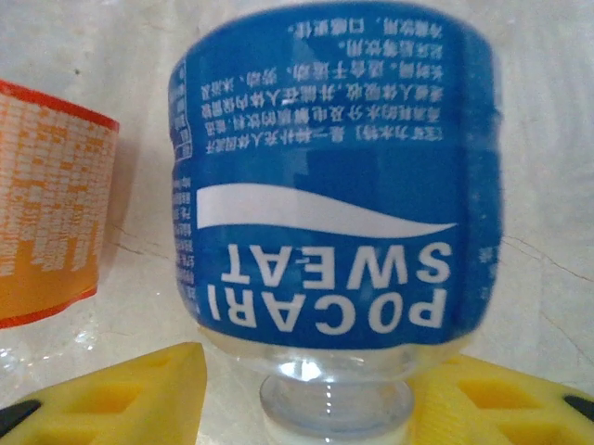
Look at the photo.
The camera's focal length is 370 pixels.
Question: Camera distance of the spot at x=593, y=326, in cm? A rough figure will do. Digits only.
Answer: 11

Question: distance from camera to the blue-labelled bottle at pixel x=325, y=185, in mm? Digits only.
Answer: 48

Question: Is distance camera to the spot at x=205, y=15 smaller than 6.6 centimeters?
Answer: no

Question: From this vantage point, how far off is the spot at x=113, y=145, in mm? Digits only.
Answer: 78

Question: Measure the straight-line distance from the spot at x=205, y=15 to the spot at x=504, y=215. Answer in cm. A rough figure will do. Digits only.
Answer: 11

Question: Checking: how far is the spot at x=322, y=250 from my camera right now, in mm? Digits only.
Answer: 49

